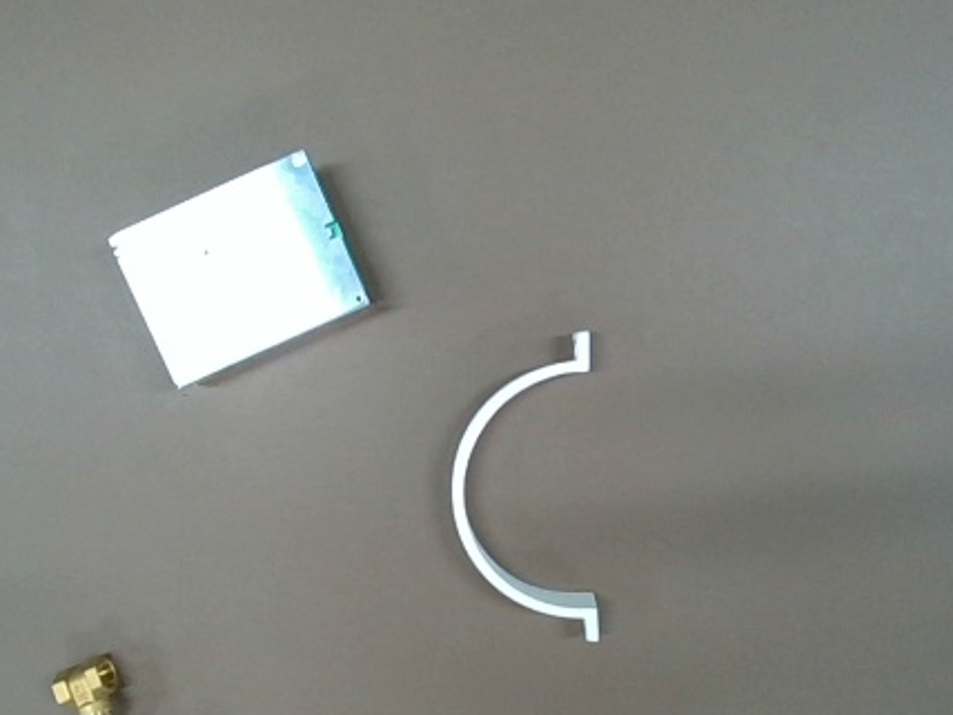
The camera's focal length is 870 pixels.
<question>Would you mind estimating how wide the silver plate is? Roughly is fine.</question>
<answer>Approximately 130 millimeters</answer>
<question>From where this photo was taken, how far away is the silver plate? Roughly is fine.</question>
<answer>Approximately 518 millimeters</answer>
